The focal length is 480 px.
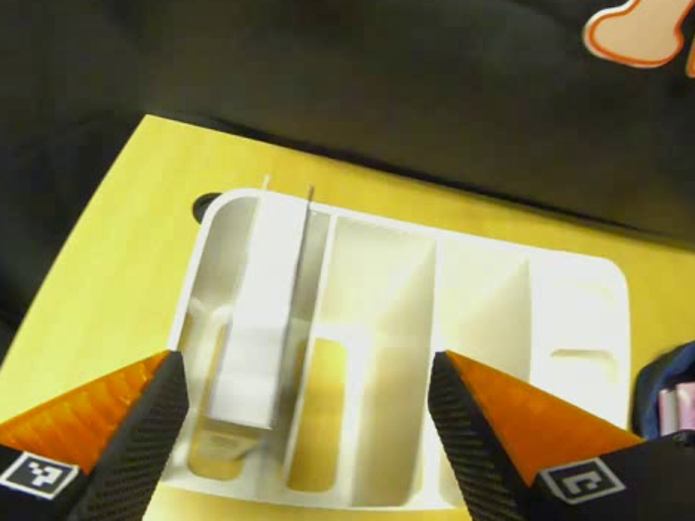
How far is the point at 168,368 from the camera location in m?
0.139

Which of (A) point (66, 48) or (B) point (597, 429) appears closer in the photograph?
(B) point (597, 429)

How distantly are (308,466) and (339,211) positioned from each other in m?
0.260

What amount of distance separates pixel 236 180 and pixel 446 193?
0.904 feet

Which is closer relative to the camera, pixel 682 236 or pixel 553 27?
pixel 553 27

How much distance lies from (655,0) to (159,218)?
0.528 metres

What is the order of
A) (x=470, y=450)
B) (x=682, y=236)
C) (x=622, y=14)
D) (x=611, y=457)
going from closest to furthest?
(x=611, y=457) → (x=470, y=450) → (x=622, y=14) → (x=682, y=236)

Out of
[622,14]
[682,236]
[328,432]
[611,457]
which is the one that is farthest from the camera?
[682,236]

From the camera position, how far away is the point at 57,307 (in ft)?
1.298

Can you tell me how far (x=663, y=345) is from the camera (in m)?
0.568

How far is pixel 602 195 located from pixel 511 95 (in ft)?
0.822

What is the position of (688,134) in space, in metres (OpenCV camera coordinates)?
(0.390, -0.135, 0.420)

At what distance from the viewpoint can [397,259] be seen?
34.9 centimetres

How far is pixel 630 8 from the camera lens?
11.08 inches

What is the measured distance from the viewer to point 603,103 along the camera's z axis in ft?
1.295

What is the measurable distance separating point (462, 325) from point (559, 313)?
0.346 feet

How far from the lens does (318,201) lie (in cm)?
55.4

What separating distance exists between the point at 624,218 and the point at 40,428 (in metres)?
0.714

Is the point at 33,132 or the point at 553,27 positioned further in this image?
the point at 33,132

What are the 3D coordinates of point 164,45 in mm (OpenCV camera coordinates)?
(-174, -224, 379)

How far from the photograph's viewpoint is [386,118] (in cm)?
46.3

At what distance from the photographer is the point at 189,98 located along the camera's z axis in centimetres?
46.9

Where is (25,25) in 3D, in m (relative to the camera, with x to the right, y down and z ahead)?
(-0.294, -0.226, 0.307)
